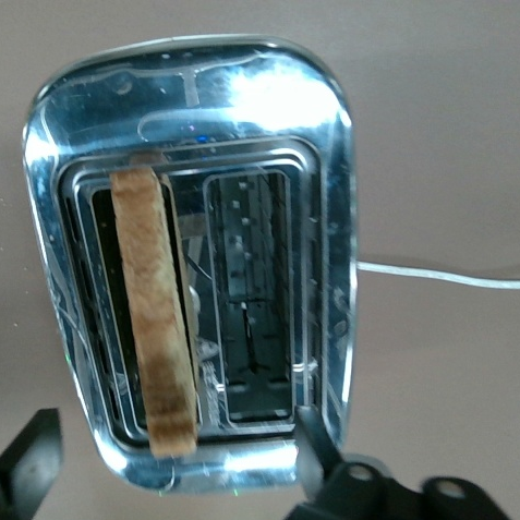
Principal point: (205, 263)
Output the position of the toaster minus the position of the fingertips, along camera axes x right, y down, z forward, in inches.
(0.2, -5.2, 0.4)
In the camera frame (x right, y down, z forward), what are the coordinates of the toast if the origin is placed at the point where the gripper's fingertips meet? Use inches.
(-0.4, -1.4, 0.2)
